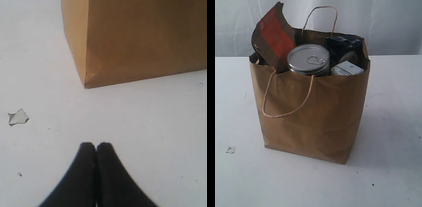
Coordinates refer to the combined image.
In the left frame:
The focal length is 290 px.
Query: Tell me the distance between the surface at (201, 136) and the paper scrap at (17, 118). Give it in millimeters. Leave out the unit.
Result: 189
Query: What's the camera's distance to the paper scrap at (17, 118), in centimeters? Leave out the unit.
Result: 30.4
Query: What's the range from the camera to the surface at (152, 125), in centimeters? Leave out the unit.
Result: 30.7
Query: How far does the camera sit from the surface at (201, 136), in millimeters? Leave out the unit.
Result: 299
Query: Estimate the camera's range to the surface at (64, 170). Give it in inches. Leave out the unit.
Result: 10.3
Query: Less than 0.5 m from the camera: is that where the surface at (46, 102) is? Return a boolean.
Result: true
